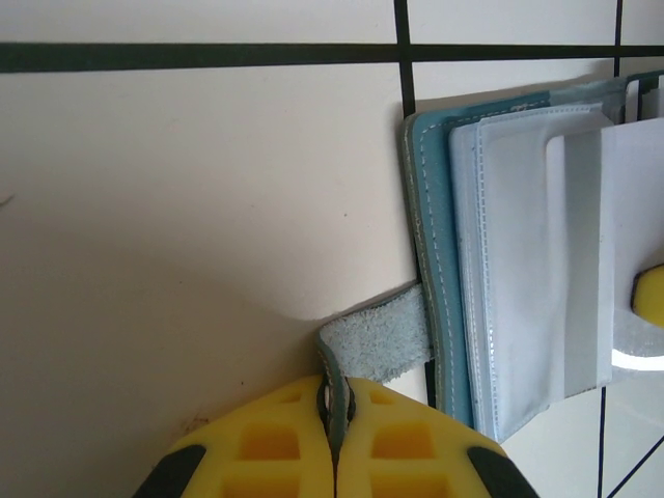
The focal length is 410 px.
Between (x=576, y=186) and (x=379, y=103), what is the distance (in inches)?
2.75

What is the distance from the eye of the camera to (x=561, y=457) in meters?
0.164

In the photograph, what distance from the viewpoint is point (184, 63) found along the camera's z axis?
0.224 ft

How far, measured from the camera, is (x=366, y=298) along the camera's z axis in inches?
3.83

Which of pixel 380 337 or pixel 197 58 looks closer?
pixel 197 58

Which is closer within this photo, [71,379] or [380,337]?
[71,379]

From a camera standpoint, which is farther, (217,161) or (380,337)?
(380,337)

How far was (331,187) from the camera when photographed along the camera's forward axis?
3.44 inches

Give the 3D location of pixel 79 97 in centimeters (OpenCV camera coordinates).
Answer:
(-3.8, -2.3, 6.1)

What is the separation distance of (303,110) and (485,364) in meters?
0.080

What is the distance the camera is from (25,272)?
61 millimetres

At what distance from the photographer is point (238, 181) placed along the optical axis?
0.076 metres

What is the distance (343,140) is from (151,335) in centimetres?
5.4

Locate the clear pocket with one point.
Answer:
(508,270)

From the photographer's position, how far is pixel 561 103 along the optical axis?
0.117 meters

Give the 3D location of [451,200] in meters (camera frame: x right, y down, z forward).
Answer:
(0.029, -0.012, 0.097)

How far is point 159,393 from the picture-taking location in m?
0.074

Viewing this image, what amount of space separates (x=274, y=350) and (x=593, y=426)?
0.164 meters
